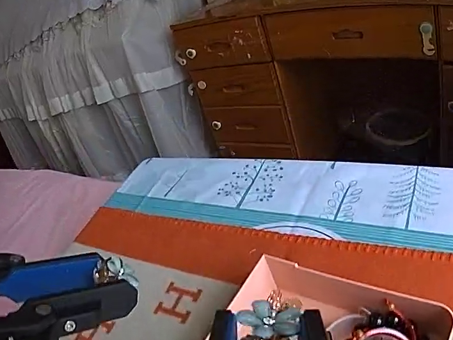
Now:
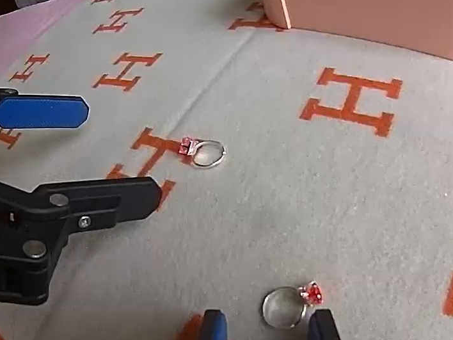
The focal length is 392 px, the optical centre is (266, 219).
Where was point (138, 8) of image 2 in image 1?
hidden
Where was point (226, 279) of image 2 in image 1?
out of view
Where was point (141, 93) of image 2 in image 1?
out of view
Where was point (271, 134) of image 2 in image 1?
out of view
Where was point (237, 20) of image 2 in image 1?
out of view
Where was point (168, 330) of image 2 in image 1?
out of view
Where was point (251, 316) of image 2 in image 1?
out of view
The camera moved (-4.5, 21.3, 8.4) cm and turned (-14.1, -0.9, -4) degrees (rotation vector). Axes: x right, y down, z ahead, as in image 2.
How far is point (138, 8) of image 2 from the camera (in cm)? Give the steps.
In image 1: hidden, so can't triangulate
Depth ~ 34.1 cm
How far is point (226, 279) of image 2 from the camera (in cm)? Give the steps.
In image 1: out of view, so can't triangulate
Depth ~ 15.0 cm
